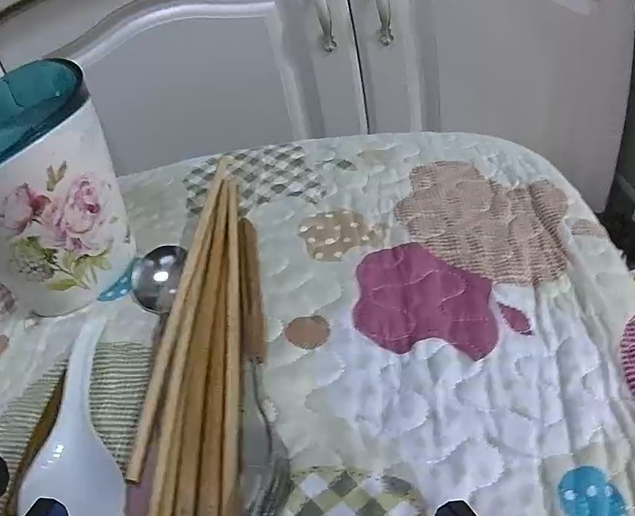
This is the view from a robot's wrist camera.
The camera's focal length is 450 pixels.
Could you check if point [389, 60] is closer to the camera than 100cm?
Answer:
yep
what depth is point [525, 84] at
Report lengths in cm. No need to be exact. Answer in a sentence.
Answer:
From where the picture was taken, point [525, 84] is about 58cm away.
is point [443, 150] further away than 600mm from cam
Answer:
nope
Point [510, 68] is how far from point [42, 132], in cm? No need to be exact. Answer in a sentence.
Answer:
As the crow flies, point [42, 132] to point [510, 68] is 59cm.
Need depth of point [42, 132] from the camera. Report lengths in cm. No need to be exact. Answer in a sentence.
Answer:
The z-distance from the camera to point [42, 132] is 19cm.
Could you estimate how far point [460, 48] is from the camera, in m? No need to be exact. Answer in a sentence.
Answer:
From the lens, point [460, 48] is about 0.54m away.
